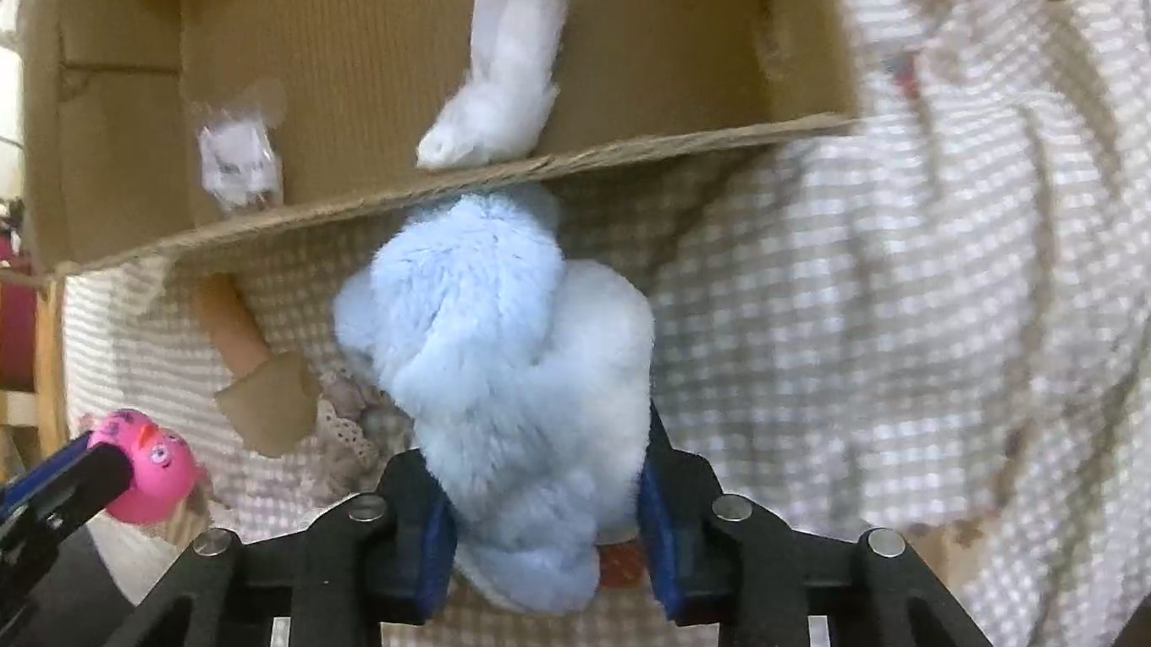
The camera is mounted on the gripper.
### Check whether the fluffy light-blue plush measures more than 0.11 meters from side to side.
Nope

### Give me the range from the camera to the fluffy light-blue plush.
0.085 meters

